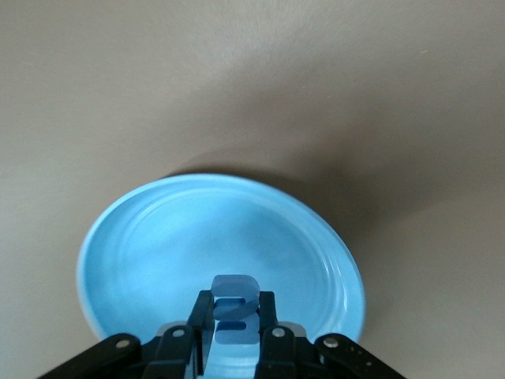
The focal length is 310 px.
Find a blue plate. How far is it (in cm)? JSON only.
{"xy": [181, 230], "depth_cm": 21.0}
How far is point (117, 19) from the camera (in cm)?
16.7
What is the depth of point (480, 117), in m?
0.170
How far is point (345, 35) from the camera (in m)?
0.161
